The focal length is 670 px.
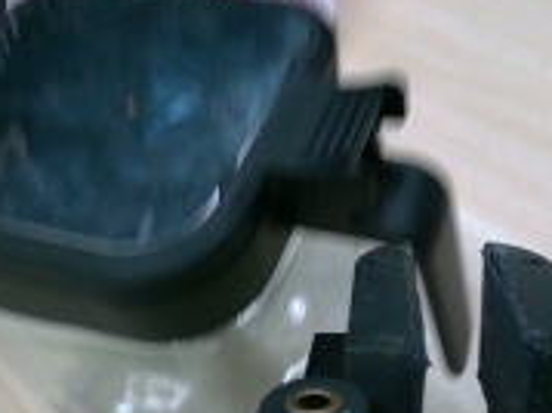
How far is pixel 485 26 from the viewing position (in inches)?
10.42

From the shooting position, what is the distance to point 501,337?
8.4 cm

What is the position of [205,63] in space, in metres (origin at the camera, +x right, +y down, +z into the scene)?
(-0.013, -0.027, 0.133)

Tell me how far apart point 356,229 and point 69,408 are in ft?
0.392

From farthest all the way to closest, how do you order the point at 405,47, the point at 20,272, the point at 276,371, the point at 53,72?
the point at 405,47 → the point at 276,371 → the point at 53,72 → the point at 20,272

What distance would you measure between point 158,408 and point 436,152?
4.69 inches

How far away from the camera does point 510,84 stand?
0.240m

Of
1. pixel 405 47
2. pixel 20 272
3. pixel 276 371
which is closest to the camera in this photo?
pixel 20 272

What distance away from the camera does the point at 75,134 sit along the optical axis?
0.128 m

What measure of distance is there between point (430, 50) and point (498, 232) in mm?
94

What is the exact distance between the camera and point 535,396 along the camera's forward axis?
0.070 meters

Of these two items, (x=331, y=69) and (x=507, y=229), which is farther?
(x=507, y=229)

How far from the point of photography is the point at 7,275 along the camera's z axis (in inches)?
4.37

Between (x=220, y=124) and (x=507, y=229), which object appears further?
(x=507, y=229)

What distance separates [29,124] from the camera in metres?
0.131

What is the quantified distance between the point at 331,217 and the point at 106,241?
3.6cm

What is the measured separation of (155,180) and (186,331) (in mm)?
26

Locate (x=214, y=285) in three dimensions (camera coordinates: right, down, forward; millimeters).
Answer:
(-9, 13, 109)

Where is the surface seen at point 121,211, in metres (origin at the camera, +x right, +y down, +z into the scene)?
(-0.024, 0.001, 0.113)

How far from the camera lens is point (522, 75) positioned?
24.2cm

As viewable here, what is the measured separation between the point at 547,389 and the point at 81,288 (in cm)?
7.0

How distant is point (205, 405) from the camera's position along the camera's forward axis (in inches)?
6.97

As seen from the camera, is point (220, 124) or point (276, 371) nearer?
point (220, 124)
